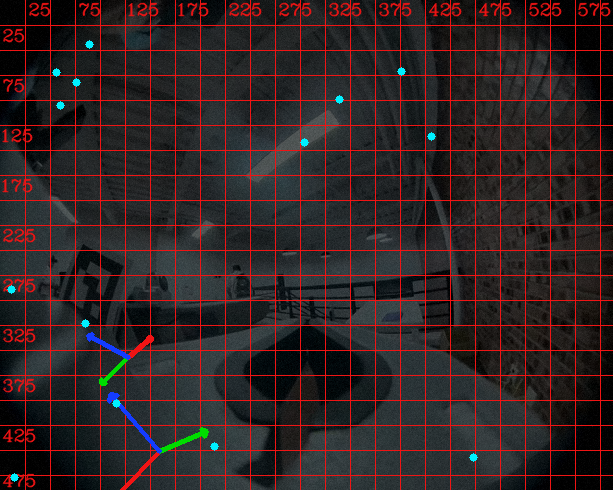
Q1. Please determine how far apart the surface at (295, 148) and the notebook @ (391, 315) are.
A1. Just about 1.74 m.

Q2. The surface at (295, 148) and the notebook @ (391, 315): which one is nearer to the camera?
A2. The notebook @ (391, 315) is closer.

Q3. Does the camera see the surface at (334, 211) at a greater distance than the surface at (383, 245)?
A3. No

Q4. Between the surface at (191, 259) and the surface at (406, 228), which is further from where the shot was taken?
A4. The surface at (406, 228) is farther.

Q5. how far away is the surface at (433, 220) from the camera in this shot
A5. Estimated at 2.30 m.

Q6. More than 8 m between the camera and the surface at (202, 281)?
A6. No

